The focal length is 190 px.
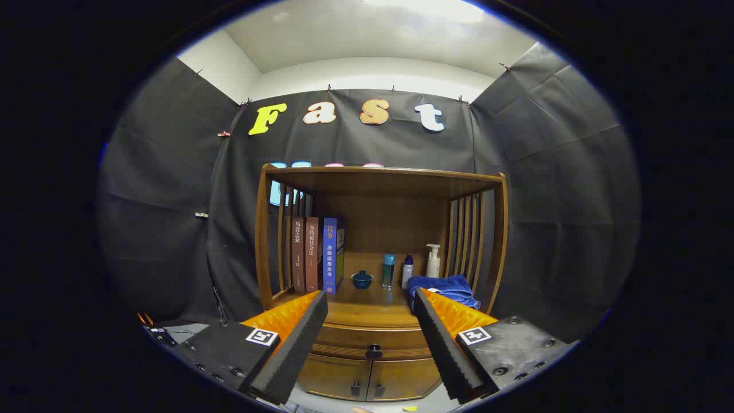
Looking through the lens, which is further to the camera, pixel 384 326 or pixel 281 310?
pixel 384 326

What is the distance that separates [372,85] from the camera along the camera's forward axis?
119.7cm

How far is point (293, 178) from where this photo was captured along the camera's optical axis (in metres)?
0.42

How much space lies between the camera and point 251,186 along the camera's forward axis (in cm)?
105.1

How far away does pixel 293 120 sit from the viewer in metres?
1.11

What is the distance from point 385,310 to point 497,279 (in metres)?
0.30

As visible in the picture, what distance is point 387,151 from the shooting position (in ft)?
3.61

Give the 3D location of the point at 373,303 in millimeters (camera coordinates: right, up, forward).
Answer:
(4, -292, 480)

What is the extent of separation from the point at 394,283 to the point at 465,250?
29.7cm

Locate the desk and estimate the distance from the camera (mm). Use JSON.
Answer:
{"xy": [367, 313], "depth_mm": 418}

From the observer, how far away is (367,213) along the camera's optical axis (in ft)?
2.37

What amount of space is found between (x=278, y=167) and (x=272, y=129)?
38.3 cm

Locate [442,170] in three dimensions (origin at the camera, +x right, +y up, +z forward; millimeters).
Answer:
(442, 316, 1086)

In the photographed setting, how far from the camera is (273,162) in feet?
3.54

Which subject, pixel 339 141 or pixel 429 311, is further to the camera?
pixel 339 141

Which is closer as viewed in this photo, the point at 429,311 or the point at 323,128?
the point at 429,311

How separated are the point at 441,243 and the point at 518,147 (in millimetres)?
838

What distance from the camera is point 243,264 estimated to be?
103.6 centimetres

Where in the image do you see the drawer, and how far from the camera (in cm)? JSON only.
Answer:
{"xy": [372, 341], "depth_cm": 34.1}
